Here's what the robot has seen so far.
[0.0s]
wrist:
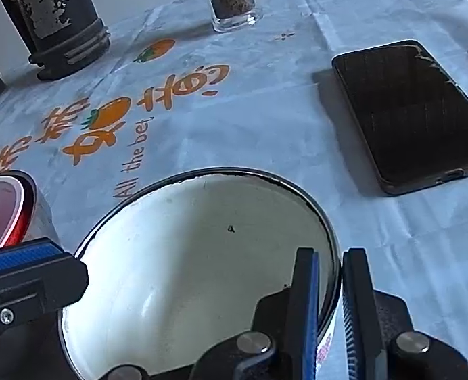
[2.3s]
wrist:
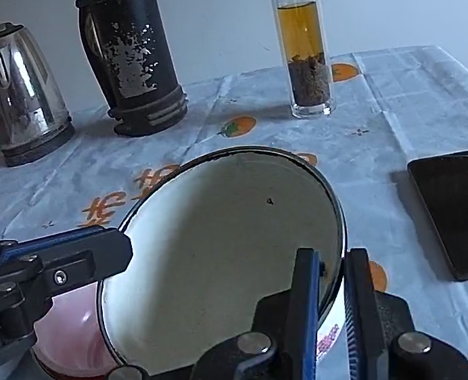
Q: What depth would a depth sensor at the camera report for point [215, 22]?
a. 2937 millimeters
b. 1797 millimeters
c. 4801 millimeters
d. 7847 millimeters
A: b.
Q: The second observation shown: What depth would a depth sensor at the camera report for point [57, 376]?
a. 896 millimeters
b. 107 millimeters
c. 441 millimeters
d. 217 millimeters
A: d.
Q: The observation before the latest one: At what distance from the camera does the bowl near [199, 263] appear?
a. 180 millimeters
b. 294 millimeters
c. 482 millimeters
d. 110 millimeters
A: a.
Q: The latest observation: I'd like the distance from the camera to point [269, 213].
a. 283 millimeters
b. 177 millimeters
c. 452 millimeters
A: b.
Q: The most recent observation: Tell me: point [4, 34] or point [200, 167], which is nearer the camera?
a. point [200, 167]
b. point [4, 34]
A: a.
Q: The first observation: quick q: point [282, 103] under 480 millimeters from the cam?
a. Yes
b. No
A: a.
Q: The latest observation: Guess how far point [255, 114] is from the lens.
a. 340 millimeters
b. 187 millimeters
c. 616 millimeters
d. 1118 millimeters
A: c.
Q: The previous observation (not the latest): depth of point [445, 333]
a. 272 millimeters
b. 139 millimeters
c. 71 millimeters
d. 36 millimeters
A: b.
